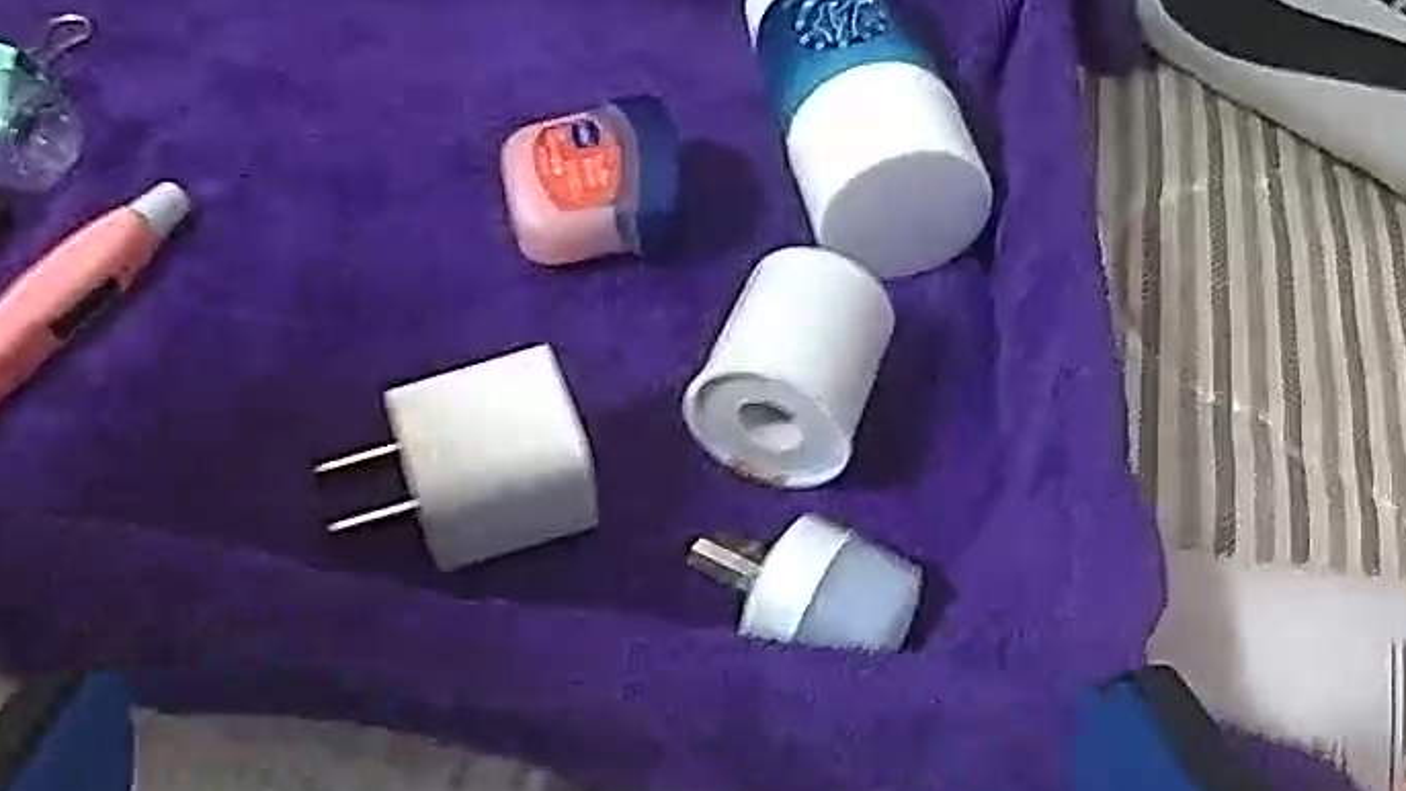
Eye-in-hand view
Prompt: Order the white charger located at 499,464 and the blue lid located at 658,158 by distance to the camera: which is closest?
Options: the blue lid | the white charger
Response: the white charger

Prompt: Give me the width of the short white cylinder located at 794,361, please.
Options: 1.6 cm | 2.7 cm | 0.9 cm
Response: 2.7 cm

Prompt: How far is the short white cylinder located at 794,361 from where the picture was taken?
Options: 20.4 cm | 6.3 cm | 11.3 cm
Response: 20.4 cm

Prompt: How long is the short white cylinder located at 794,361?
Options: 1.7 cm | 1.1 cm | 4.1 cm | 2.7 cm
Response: 4.1 cm

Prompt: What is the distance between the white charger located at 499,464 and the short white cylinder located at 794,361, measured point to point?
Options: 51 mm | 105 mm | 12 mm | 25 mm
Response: 51 mm

